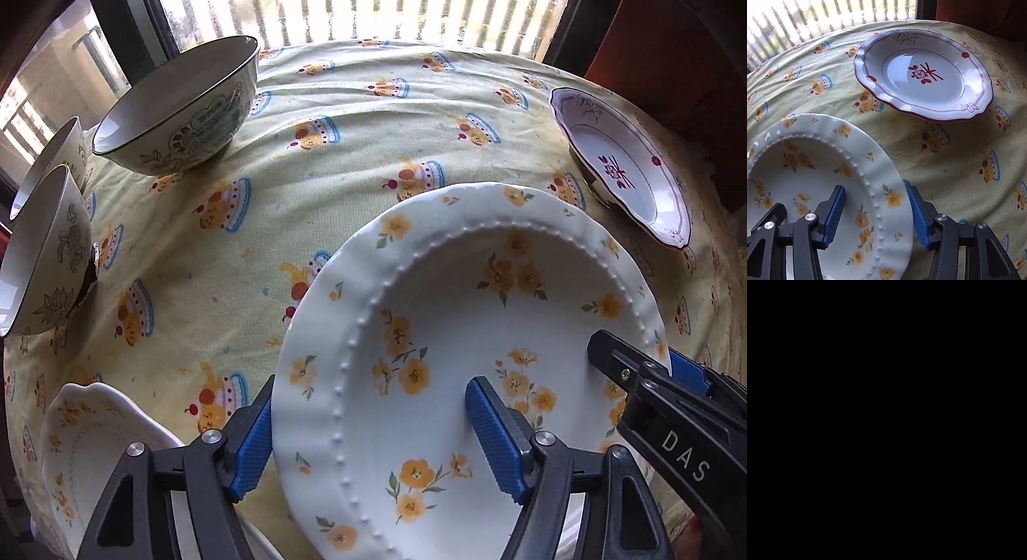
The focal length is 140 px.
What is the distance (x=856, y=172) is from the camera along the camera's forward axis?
0.351ft

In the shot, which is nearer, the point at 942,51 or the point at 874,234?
the point at 874,234

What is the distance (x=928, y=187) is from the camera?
5.11 inches

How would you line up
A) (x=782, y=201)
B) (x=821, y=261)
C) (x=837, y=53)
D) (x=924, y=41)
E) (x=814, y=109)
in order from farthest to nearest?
1. (x=837, y=53)
2. (x=924, y=41)
3. (x=814, y=109)
4. (x=782, y=201)
5. (x=821, y=261)

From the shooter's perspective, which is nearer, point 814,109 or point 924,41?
point 814,109

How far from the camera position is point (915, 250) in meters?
0.11

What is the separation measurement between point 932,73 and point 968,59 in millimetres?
65

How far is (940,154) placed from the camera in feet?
0.46

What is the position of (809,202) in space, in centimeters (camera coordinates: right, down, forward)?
(-7.5, 6.0, 11.7)

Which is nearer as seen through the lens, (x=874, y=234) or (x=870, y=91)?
(x=874, y=234)

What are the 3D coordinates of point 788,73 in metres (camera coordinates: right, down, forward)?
(-0.174, -0.126, 0.198)

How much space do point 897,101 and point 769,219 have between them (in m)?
0.16

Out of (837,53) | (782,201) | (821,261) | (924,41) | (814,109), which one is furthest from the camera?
(837,53)

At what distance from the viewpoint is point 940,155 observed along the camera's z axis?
0.460 feet

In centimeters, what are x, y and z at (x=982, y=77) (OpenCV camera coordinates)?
(12.7, -8.5, 14.9)

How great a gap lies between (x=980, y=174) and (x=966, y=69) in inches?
5.62

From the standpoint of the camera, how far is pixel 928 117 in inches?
4.71

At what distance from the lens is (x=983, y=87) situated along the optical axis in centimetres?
14.3

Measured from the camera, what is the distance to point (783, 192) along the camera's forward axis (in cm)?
11.8

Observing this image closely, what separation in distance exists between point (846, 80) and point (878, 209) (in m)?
0.16

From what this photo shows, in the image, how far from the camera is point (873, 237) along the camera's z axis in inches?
3.68

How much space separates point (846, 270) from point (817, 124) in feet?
0.45
